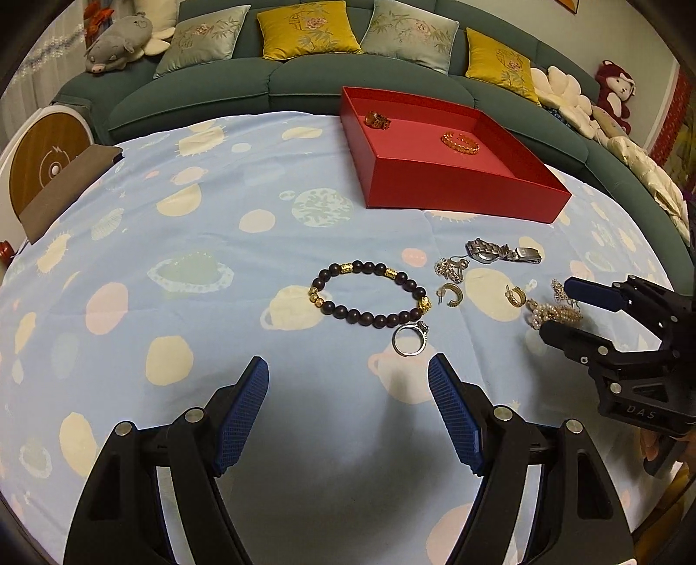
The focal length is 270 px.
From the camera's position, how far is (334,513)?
0.099 metres

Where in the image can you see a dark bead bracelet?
(370,294)

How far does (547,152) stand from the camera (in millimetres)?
781

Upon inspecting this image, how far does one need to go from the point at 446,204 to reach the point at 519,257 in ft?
0.270

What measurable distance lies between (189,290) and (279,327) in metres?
0.071

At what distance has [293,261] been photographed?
182mm

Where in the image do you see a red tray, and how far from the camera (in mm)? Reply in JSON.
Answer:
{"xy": [461, 204], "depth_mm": 224}

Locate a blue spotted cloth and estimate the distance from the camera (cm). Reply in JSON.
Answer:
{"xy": [174, 244], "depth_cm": 18.1}

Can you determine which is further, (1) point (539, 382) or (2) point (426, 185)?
(2) point (426, 185)

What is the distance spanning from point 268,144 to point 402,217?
19.1cm

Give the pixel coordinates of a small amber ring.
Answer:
(376, 118)

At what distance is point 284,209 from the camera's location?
21.2 centimetres

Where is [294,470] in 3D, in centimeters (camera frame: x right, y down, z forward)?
(-2.7, 8.8, 11.1)

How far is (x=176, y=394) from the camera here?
12.1 cm

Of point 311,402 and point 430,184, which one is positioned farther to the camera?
point 430,184

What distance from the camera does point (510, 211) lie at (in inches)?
9.25

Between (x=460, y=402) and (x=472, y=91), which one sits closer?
(x=460, y=402)

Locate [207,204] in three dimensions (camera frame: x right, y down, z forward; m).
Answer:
(-0.127, -0.078, 0.208)

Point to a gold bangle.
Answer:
[460,142]

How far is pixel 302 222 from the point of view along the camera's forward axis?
0.673ft

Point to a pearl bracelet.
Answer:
[553, 313]

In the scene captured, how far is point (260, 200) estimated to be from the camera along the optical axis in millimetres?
216

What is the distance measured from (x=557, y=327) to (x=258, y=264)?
20.2cm
